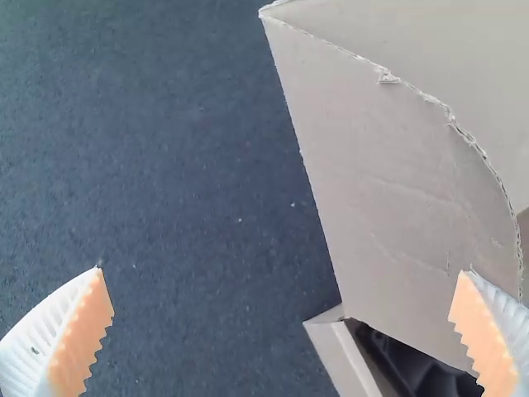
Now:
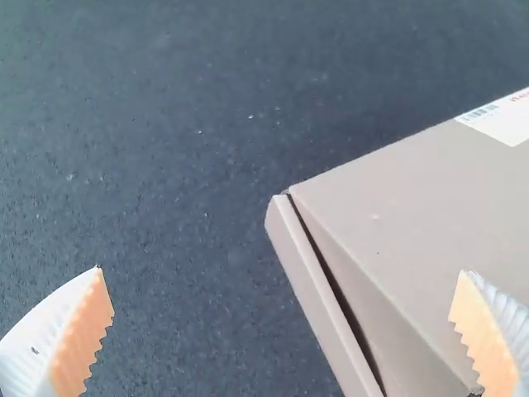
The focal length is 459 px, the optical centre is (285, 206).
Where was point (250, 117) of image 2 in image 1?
[292, 204]
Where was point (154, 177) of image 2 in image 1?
[193, 267]
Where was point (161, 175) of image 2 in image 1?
[200, 266]
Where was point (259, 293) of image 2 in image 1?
[303, 383]
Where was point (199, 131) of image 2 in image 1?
[239, 220]
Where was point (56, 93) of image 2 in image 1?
[79, 164]
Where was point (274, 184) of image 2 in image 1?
[317, 277]
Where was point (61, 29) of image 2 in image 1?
[80, 88]
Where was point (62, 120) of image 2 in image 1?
[87, 197]
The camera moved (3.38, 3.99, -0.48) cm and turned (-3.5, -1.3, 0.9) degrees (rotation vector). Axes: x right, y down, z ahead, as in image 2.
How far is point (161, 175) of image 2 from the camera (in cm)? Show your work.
Match in image 1: (200, 266)
Lens distortion: small
With the camera's turn undone = (200, 266) rotated by (3.5, 1.3, -0.9) degrees = (212, 239)
Shift in y = 239 - 175 = 64 px
Pixels from centre = 239 - 206 = 33 px
Depth = (focal length · move down - pixels from centre · move ahead) / shift = (459 · 3.99 - 33 · (-0.48)) / 64 = (1831.41 - (-15.84)) / 64 = 1847.25 / 64 = 28.9 cm
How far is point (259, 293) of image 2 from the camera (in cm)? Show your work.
Match in image 1: (303, 383)
Lens distortion: too large to triangulate
Depth by eye ≈ 27.4 cm
